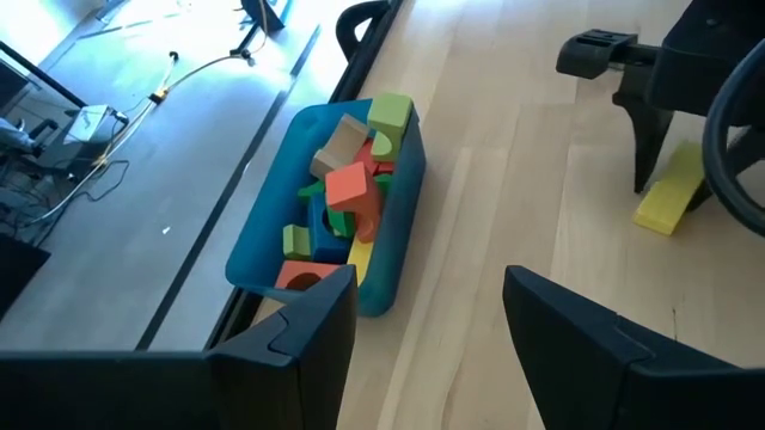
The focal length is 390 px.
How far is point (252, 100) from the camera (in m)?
2.261
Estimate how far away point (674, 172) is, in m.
0.268
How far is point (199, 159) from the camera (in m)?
2.151
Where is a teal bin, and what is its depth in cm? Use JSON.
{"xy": [256, 258], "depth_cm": 32.5}
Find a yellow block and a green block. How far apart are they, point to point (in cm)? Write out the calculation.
Yellow block: pixel (660, 210), depth ≈ 26.0 cm
Green block: pixel (295, 237), depth ≈ 34.3 cm
Difference in the image plane ≈ 26.7 cm
Depth difference = 34.3 − 26.0 = 8.3 cm
Total distance = √(difference in the image plane² + depth difference²) = √(26.7² + 8.3²) = 28.0 cm
